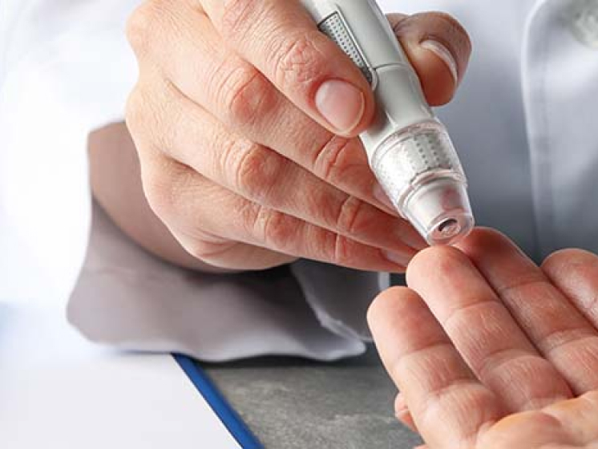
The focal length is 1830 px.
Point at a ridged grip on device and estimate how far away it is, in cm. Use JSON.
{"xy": [414, 159], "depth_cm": 38.4}
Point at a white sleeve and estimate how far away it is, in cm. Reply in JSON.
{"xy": [211, 305], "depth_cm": 52.5}
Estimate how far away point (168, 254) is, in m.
0.527
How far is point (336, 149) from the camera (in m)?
0.411
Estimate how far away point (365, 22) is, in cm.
40.4
